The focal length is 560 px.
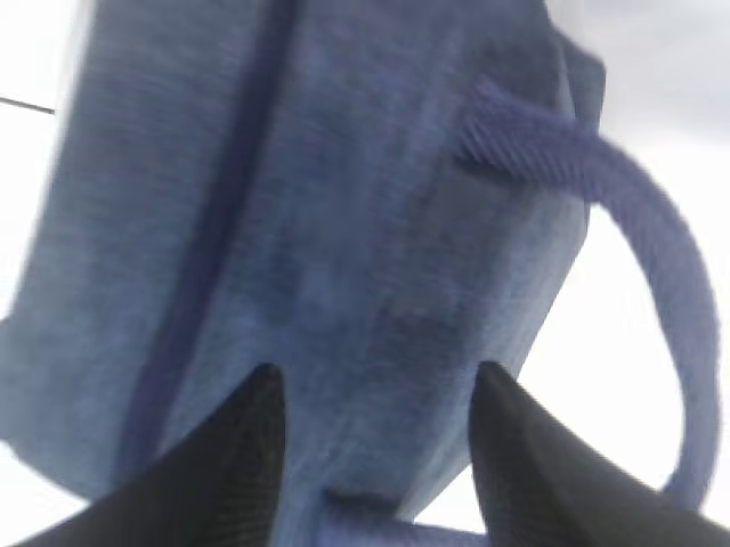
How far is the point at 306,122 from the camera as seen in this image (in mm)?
144

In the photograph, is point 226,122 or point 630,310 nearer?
point 226,122

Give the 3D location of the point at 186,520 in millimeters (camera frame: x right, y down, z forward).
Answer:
(-21, 31, 66)

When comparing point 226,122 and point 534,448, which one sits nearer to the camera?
point 534,448

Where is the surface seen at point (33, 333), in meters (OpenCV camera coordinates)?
(-0.092, 0.021, 0.156)

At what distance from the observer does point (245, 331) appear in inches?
6.12

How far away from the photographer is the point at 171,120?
0.473 ft

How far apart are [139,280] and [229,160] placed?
0.041 metres

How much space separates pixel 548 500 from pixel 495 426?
2.4 centimetres

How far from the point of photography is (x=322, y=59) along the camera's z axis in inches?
5.56

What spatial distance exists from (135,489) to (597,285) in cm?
21.7

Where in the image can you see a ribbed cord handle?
(639,228)

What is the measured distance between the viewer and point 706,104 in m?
0.227

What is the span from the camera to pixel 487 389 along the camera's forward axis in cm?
10.3

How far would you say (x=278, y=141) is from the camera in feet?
0.478

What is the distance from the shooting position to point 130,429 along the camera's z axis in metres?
0.159

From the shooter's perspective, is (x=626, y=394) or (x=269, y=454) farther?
(x=626, y=394)

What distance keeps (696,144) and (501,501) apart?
0.639 feet
